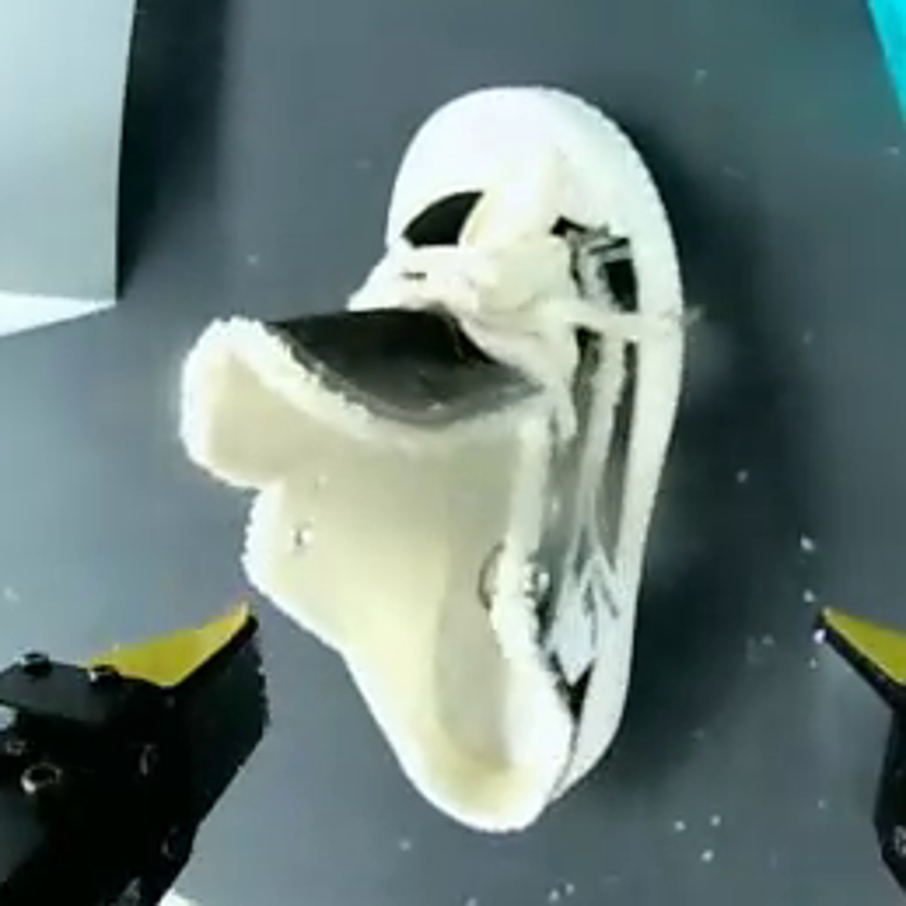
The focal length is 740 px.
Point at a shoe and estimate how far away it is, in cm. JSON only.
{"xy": [473, 428], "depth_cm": 15.6}
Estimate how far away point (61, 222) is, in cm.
31.4
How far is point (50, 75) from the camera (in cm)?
30.0
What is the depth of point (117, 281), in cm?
35.1
